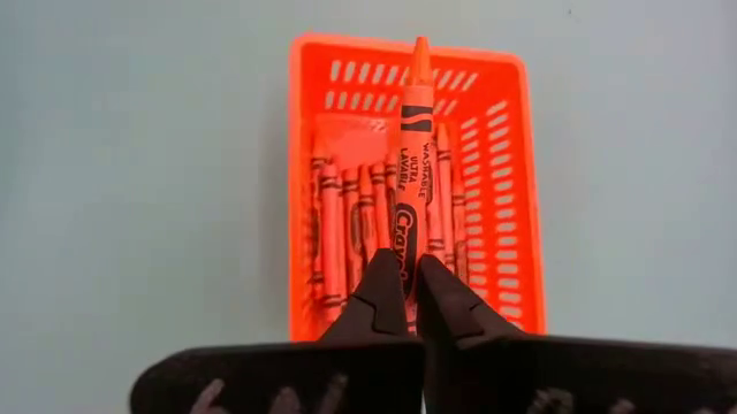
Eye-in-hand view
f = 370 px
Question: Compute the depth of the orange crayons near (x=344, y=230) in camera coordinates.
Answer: Maybe 19.9 centimeters.

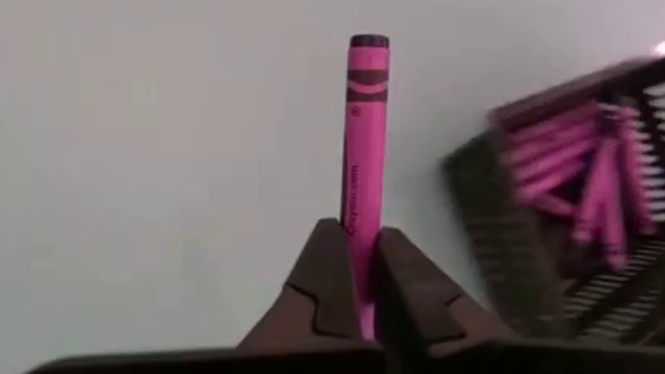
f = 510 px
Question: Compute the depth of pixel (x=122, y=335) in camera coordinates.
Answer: Maybe 16.8 centimeters.

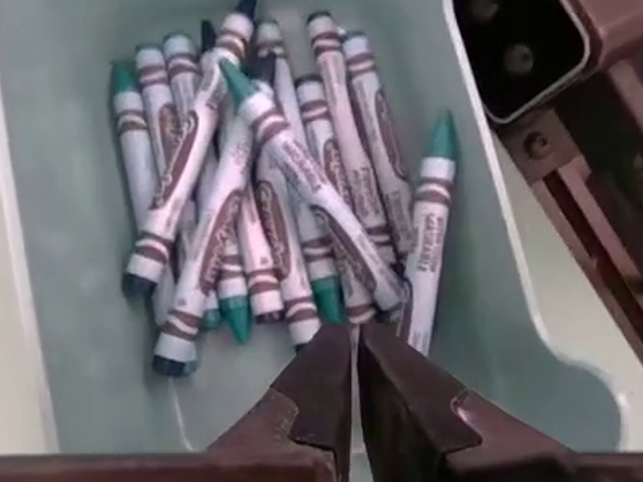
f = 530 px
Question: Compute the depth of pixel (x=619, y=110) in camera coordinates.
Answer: Maybe 13.5 centimeters.

